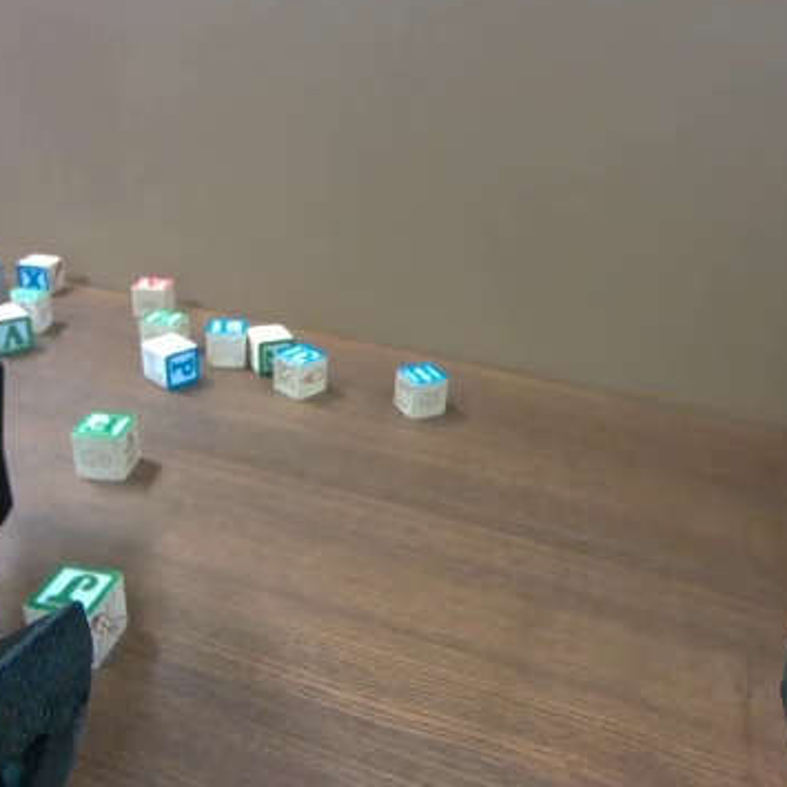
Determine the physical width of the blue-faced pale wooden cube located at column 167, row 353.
4.1 centimetres
